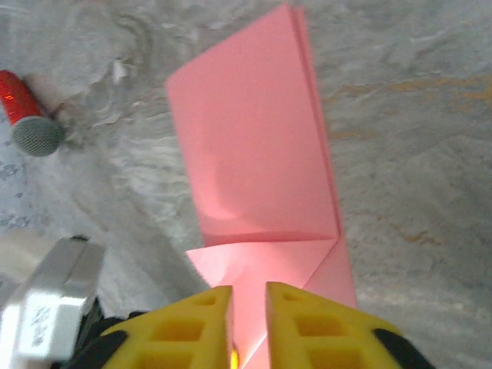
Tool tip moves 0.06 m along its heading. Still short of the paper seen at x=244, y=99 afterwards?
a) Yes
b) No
a

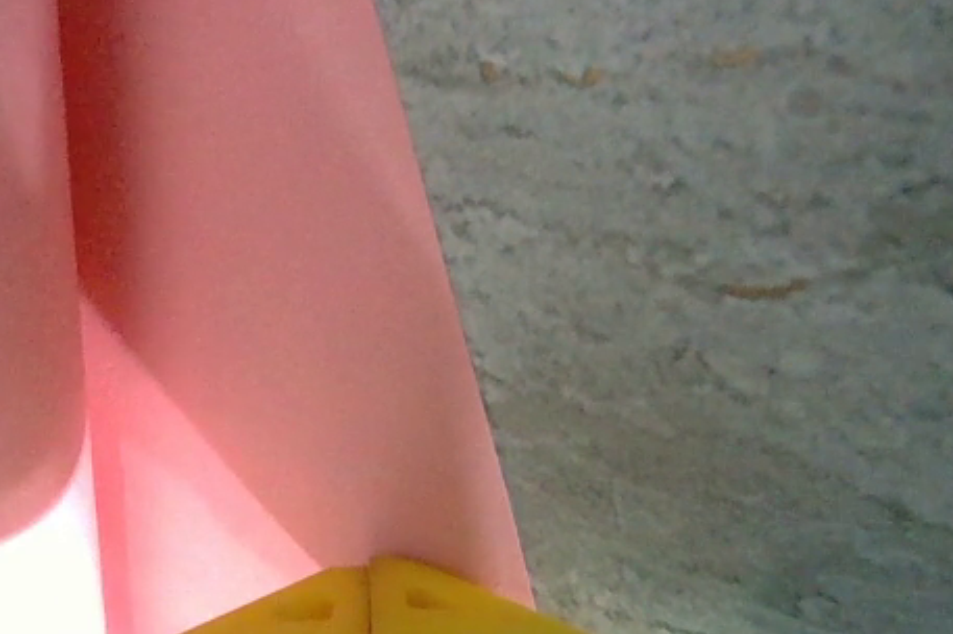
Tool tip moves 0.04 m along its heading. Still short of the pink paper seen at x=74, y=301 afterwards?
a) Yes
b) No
b

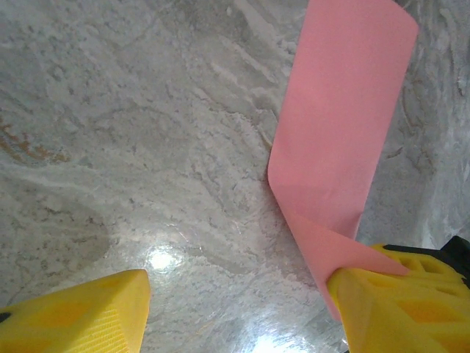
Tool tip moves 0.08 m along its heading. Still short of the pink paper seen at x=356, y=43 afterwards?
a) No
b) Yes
b

